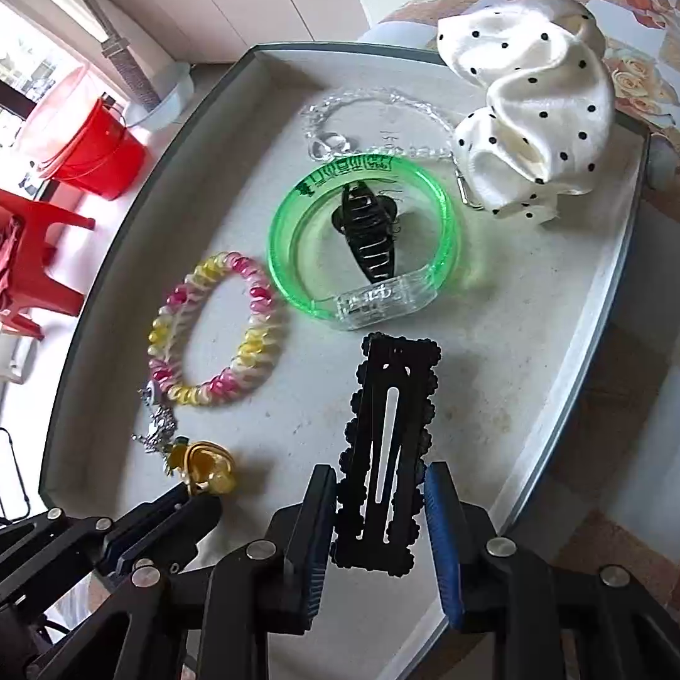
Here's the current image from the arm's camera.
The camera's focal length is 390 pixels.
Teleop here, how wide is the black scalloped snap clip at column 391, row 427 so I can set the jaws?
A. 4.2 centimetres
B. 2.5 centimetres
B. 2.5 centimetres

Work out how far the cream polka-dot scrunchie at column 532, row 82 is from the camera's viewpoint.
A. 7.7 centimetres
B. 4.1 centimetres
A. 7.7 centimetres

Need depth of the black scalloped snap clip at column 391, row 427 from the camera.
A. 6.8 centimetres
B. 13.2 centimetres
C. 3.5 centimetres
B. 13.2 centimetres

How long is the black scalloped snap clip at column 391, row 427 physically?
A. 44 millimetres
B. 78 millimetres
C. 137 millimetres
B. 78 millimetres

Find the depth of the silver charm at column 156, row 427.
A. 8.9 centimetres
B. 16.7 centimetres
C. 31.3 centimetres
B. 16.7 centimetres

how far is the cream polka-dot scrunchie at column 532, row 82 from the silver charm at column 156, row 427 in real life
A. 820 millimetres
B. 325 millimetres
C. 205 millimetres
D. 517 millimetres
C. 205 millimetres

